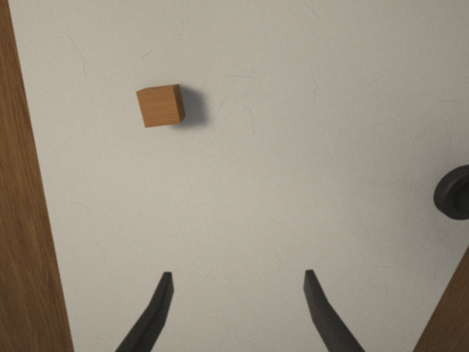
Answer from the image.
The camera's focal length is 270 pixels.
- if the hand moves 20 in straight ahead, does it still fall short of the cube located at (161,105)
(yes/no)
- No.
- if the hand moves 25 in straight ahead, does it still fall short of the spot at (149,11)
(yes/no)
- No.
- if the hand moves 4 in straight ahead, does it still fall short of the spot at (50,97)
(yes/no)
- Yes.
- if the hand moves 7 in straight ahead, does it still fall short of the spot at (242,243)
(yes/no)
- Yes.
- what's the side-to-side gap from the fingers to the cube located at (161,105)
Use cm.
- Left 8.9 cm.
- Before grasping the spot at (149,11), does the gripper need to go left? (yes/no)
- Yes.
